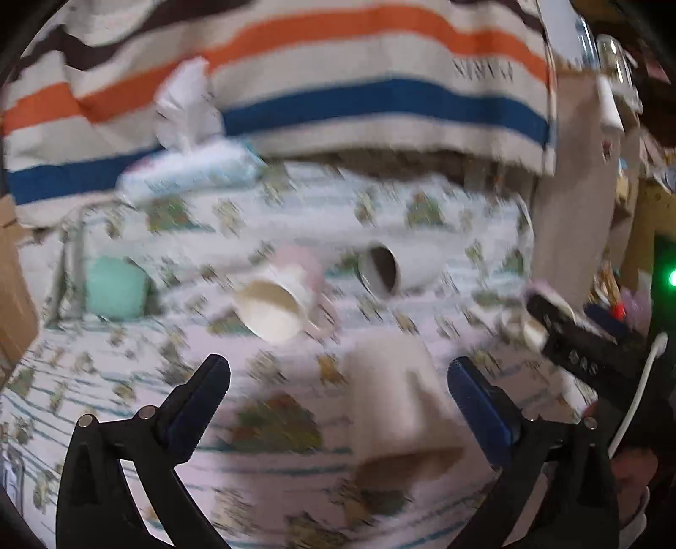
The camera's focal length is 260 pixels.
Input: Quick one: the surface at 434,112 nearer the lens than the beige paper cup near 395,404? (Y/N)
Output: N
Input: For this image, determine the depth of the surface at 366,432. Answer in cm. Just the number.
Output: 13.7
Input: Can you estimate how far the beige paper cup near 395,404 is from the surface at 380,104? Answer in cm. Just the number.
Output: 36.4
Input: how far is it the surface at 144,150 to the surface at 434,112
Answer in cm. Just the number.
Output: 46.9
